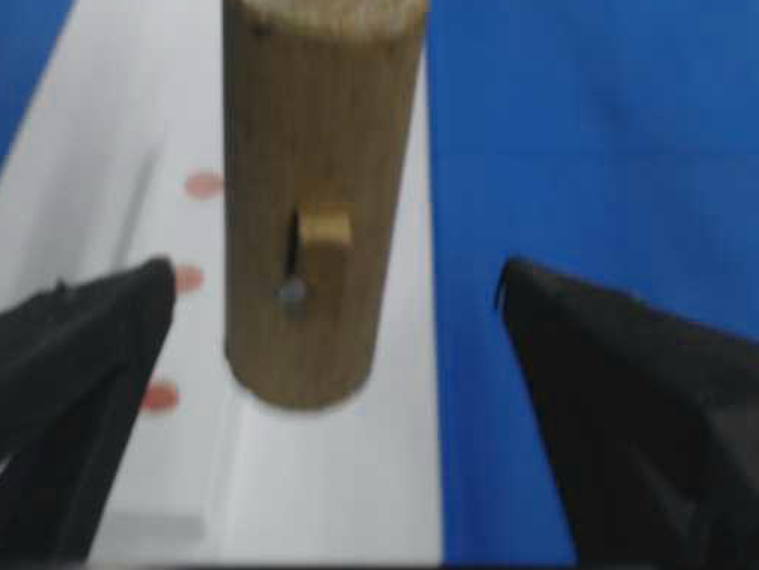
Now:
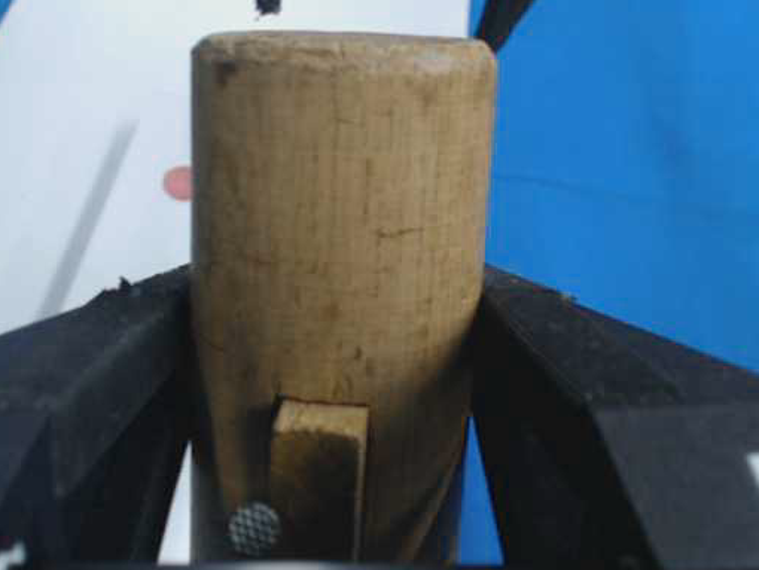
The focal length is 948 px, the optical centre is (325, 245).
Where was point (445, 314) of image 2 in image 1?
moved
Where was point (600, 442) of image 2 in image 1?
on the gripper
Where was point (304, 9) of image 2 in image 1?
hidden
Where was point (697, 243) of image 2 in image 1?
[644, 174]
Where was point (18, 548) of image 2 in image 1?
on the gripper
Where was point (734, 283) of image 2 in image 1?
[680, 201]
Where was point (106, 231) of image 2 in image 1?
[144, 228]
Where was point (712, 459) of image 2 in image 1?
on the gripper
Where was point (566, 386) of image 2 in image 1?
on the gripper
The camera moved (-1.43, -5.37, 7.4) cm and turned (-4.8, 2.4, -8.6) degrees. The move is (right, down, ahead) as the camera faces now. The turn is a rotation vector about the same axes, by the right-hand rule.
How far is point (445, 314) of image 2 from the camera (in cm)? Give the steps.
Match in image 1: it moved, so can't triangulate
Depth by eye ≈ 12.0 cm
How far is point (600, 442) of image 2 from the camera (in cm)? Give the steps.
Match in image 1: it moves with the camera, so can't triangulate
Depth by eye ≈ 8.6 cm
